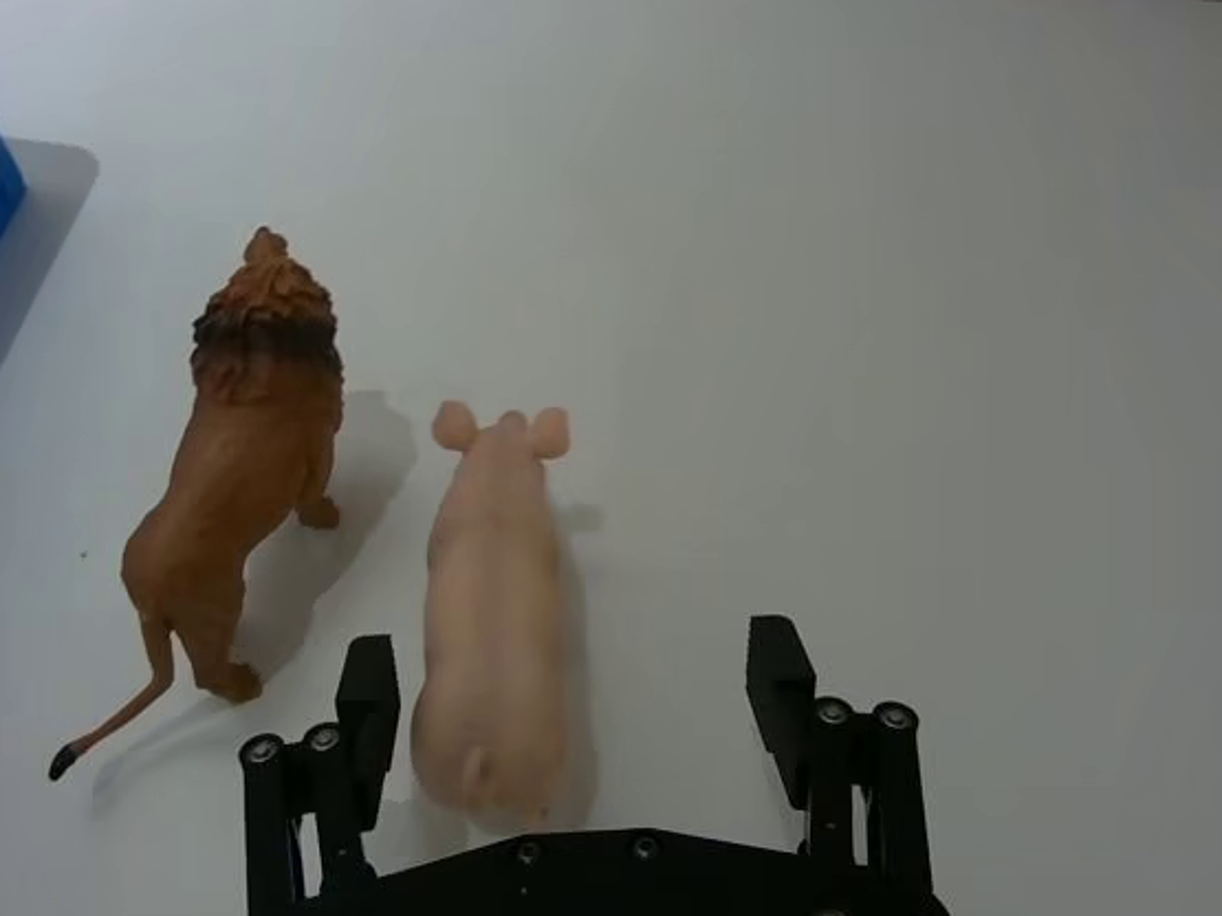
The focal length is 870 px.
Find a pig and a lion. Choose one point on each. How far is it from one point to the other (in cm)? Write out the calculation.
Pig: at (496, 606), depth ≈ 18.2 cm
Lion: at (247, 483), depth ≈ 18.6 cm
Offset across the image ≈ 5.9 cm
Depth offset = 18.6 - 18.2 = 0.4 cm
Total distance = sqrt(offset across the image^2 + depth offset^2) = sqrt(5.9^2 + 0.4^2) = 5.9 cm
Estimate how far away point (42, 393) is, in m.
0.25
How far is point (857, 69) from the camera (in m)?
0.34
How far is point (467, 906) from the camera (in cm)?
10.4
